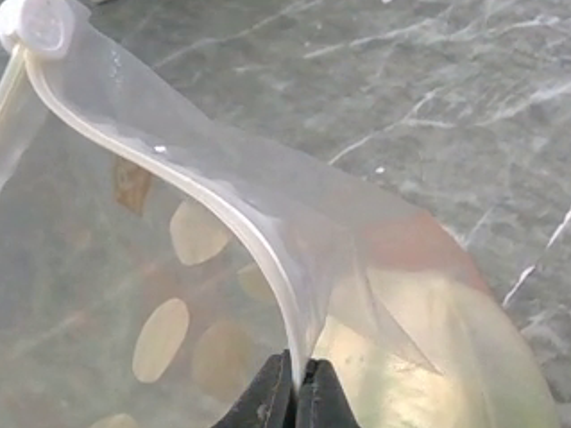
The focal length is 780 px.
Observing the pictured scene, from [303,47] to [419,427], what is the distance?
0.385m

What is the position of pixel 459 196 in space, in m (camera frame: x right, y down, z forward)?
(0.093, -0.009, 0.414)

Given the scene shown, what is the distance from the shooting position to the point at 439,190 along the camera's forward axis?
1.375 ft

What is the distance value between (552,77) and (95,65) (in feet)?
1.172

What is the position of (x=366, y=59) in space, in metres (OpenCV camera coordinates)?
(0.050, -0.093, 0.481)

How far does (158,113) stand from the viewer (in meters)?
0.146

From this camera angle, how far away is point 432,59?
0.469 meters

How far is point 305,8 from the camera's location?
1.694ft

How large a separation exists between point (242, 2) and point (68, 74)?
0.415 metres

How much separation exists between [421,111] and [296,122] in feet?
0.242

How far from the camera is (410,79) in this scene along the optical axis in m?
0.464

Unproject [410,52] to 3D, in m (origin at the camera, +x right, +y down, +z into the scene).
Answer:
(0.076, -0.097, 0.476)

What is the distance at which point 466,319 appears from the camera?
0.512ft

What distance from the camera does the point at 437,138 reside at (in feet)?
1.434

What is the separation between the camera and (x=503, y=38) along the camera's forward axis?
0.466m

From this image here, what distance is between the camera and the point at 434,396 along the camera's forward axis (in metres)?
0.144

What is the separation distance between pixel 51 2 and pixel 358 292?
0.075 meters
